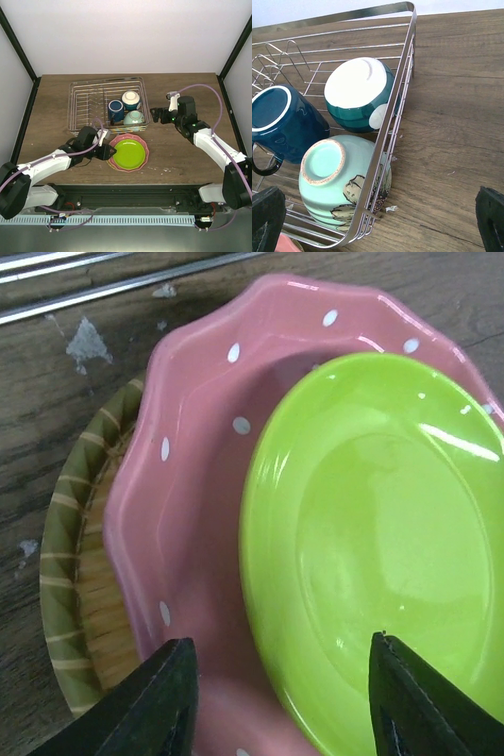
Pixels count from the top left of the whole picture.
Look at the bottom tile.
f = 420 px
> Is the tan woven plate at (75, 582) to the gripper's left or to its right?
Left.
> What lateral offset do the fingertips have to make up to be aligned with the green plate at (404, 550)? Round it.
5cm right.
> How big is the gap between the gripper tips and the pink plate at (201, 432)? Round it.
About 7cm.
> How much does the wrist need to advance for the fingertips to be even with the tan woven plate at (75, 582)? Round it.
About 3cm.
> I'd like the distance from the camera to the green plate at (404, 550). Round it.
About 16cm.
